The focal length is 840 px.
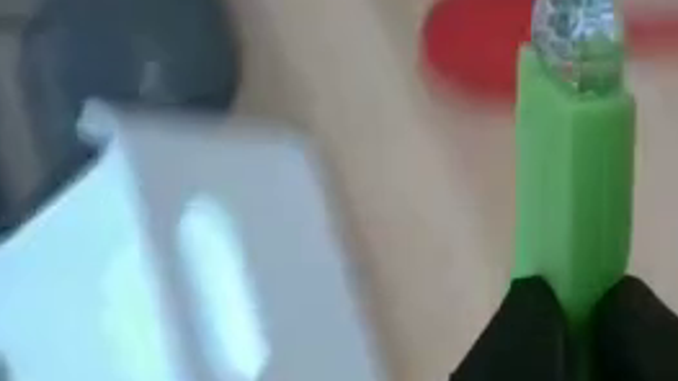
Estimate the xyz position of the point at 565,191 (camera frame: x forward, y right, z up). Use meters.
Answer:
(0.094, 0.026, 0.000)

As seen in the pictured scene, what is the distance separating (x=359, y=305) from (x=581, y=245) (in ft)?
0.691

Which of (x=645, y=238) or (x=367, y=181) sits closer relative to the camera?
(x=645, y=238)

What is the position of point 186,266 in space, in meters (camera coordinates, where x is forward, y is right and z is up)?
(0.264, -0.044, -0.023)

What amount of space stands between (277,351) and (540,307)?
0.627 feet

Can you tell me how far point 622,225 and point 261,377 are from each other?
0.189 metres

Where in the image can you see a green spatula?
(571, 194)

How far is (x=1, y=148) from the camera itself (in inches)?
17.44

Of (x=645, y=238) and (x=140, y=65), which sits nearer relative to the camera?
(x=645, y=238)

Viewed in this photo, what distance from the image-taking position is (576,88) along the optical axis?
3.71 inches

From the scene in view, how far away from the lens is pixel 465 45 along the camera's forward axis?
26.0 cm

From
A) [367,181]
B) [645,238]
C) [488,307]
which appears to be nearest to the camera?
[645,238]

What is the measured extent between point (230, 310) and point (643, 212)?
0.129m

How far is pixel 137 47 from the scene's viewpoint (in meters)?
0.327

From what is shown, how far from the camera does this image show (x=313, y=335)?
28.5cm

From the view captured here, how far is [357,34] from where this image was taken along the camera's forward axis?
0.300m

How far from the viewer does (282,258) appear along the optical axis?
0.289 metres

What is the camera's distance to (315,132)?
319 mm
